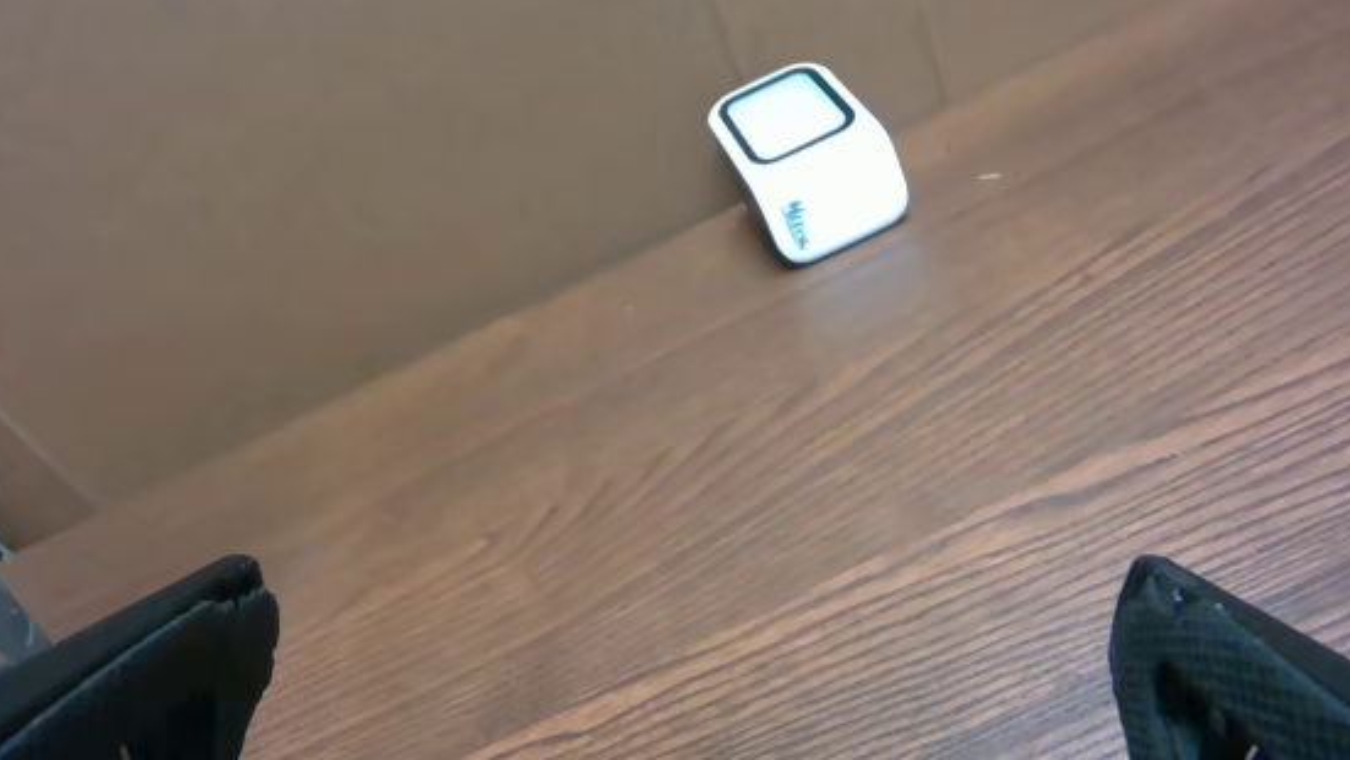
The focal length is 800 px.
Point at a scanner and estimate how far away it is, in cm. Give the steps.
Position in the image: (807, 165)
Endpoints: (746, 193), (881, 123)
Apparent size = sqrt((881 - 746)^2 + (193 - 123)^2) = 152 px
Actual size ≈ 9.3 cm
Depth = focal length * actual size / apparent size = 800 * 9.3 / 152 = 48.9 cm
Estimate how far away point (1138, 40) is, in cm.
58.0
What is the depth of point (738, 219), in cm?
60.6
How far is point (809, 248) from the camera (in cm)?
49.7
